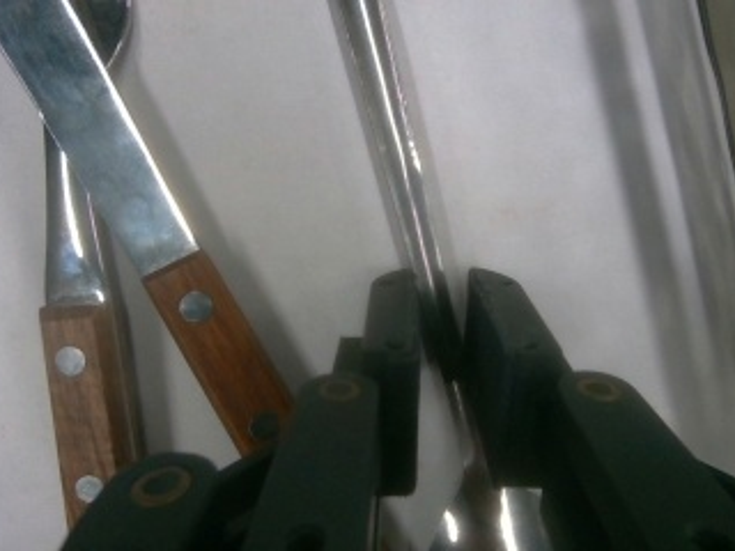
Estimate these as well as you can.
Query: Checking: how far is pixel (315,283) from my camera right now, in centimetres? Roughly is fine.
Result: 11 cm
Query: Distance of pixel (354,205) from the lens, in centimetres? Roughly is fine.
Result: 11 cm
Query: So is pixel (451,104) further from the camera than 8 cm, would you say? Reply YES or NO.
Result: YES
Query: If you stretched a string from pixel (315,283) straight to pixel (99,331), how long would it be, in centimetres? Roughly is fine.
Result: 4 cm
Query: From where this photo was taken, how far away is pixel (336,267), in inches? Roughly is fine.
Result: 4 in
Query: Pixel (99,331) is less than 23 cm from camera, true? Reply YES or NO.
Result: YES
